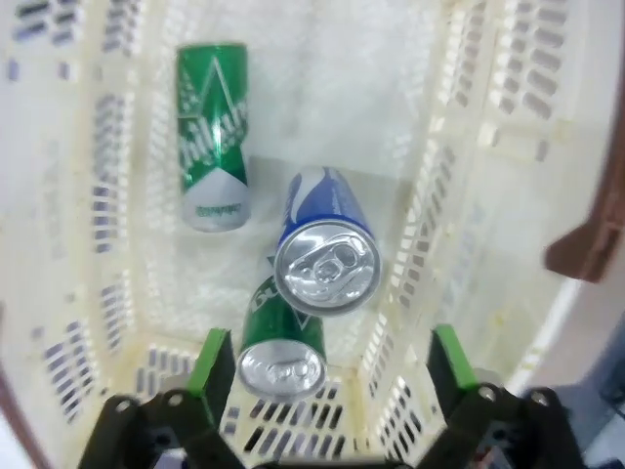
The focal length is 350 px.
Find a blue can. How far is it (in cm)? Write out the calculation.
Position in the image: (328, 261)
Edges: (278, 241), (374, 241)
Size in pixels = 374 - 278 = 96 px
True size: about 4.4 cm
Depth = focal length * true size / size in pixels = 350 * 4.4 / 96 = 16.0 cm
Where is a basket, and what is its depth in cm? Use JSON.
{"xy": [470, 109], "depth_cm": 18.9}
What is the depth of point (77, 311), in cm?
20.7
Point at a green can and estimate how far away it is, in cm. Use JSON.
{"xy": [211, 83], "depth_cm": 20.6}
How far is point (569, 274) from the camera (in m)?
0.095
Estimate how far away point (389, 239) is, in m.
0.298
